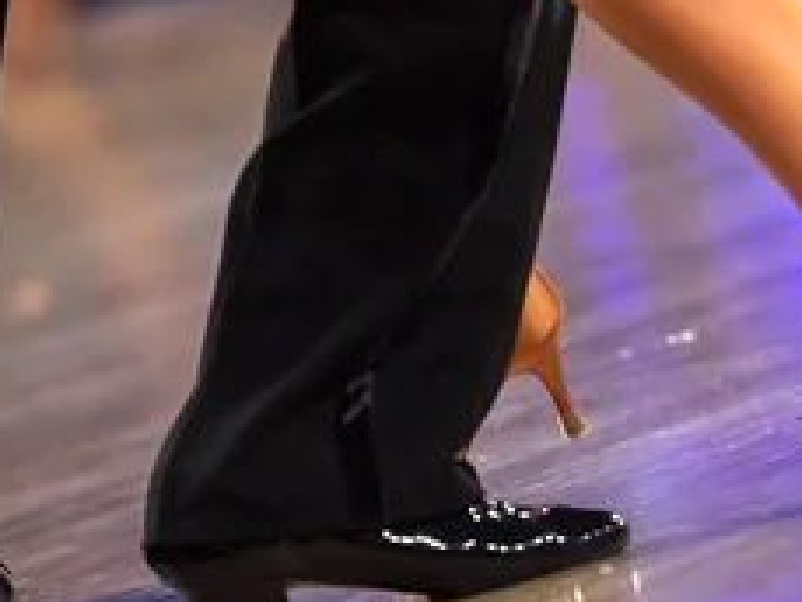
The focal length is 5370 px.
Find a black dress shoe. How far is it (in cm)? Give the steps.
Pixel: (379, 565)
Endpoints: (180, 593), (628, 526)
Size in pixels = √((628 - 180)² + (593 - 526)²) = 453 px
Real size ≈ 27.0 cm
Depth = focal length × real size / size in pixels = 5370 × 27.0 / 453 = 320.1 cm
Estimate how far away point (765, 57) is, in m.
3.128
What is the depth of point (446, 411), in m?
3.242
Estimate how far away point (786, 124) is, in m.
3.136
